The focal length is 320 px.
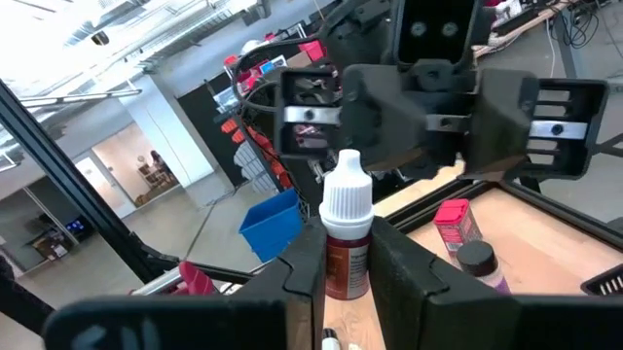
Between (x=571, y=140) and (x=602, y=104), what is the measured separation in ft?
0.07

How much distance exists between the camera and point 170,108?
16.267 feet

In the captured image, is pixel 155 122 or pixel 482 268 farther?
pixel 155 122

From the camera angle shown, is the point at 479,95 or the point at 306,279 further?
the point at 479,95

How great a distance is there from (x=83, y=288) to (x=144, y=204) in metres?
1.78

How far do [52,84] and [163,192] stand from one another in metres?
2.08

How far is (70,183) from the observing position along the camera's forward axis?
1.870 ft

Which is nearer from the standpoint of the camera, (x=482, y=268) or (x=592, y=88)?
(x=592, y=88)

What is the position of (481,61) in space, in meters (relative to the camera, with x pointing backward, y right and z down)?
(-4.351, 2.348, -1.601)

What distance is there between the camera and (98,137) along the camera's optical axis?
491.4cm

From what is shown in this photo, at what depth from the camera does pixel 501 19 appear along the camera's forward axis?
2293mm

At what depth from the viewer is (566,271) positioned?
431 millimetres

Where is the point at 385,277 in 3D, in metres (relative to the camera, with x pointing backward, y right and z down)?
(-0.080, 0.019, 0.026)

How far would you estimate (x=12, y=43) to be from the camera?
3.44 m

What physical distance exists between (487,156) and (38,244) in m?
6.39

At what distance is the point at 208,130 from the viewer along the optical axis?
15.445 ft

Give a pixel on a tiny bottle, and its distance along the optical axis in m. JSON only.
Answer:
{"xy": [347, 219], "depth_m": 0.097}

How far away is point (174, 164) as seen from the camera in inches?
202.32

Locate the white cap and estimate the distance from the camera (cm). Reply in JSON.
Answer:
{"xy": [347, 198], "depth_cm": 9.5}
